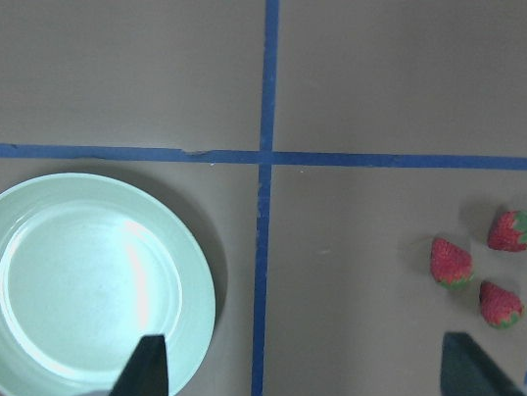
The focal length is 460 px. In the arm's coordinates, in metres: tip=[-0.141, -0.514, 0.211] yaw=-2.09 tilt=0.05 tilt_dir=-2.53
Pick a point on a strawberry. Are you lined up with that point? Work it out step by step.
Strawberry: at (515, 230)
Spot straight below the gripper: (279, 224)
Offset right in the picture ~ 0.173 m
Offset up in the picture ~ -0.002 m
Picture right, in the arm's axes = (cos(yaw), sin(yaw)) = (cos(-2.09), sin(-2.09)) = (-0.496, -0.868)
Picture up, in the arm's axes = (-sin(yaw), cos(yaw)) = (0.868, -0.496)
Move = offset right * picture right + offset up * picture up = 0.173 * (-0.496, -0.868) + (-0.002) * (0.868, -0.496) = (-0.088, -0.149) m
Target = tip + move = (-0.141, -0.514) + (-0.088, -0.149) = (-0.229, -0.663) m
Length of the move = sqrt((-0.088)**2 + (-0.149)**2) = 0.173 m
Lined up (within 0.02 m)? 0.173 >= 0.02, so no
